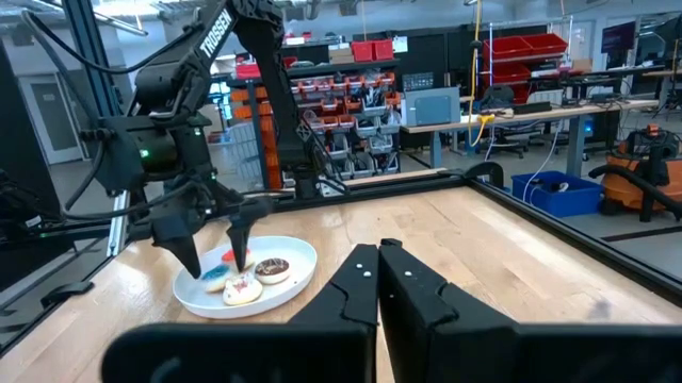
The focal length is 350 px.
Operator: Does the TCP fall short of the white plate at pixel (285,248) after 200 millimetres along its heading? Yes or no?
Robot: yes
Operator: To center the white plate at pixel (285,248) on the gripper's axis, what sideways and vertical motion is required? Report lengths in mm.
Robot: It's 100 millimetres to the left and 215 millimetres down.
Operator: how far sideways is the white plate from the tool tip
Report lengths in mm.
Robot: About 100 millimetres to the left, I think.
